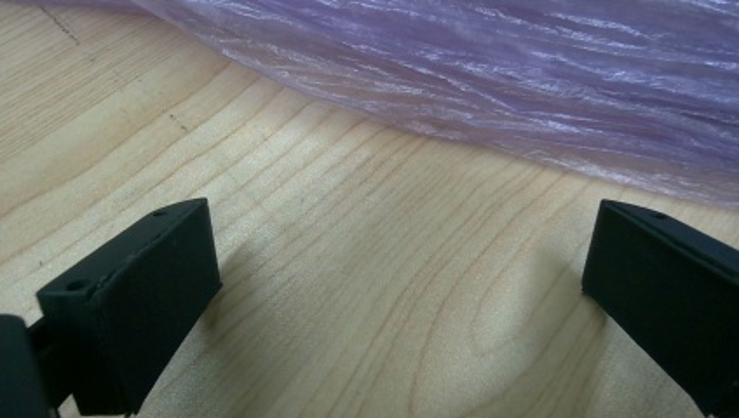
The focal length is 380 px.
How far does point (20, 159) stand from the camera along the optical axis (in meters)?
0.112

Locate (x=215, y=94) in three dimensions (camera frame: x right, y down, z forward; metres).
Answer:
(-0.050, -0.037, 0.123)

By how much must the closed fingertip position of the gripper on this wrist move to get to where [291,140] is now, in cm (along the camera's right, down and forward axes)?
(-3.4, -2.3, 0.4)

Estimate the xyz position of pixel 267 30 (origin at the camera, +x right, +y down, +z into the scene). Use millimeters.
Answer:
(-36, -63, 134)

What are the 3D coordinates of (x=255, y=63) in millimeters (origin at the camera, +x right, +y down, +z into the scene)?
(-39, -49, 128)

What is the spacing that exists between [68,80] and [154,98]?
0.101 ft

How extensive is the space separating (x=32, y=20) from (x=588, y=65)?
19.7 cm

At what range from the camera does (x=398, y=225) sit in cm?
10.4

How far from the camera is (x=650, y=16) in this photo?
0.137 meters

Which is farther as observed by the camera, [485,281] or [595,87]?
[595,87]

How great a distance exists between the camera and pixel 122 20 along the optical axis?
13.7cm

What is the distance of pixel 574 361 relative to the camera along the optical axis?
9.1 centimetres

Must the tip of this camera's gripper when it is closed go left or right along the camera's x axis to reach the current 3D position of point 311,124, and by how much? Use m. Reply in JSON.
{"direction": "left", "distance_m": 0.028}

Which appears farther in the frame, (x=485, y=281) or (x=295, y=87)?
(x=295, y=87)

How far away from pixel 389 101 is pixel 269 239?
0.057m

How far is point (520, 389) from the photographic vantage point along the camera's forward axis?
3.46 inches

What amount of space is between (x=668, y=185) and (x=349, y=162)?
0.094 meters

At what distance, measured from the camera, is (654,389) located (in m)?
0.088

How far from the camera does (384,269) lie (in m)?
0.099

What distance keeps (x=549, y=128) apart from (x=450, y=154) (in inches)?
1.30

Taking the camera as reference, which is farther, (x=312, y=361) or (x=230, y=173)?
(x=230, y=173)

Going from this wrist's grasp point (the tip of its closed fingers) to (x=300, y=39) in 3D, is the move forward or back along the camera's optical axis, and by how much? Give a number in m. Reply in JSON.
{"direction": "forward", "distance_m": 0.020}

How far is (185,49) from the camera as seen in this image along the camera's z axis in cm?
13.1

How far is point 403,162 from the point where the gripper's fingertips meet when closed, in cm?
1.6

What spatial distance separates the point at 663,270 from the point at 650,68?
0.095m
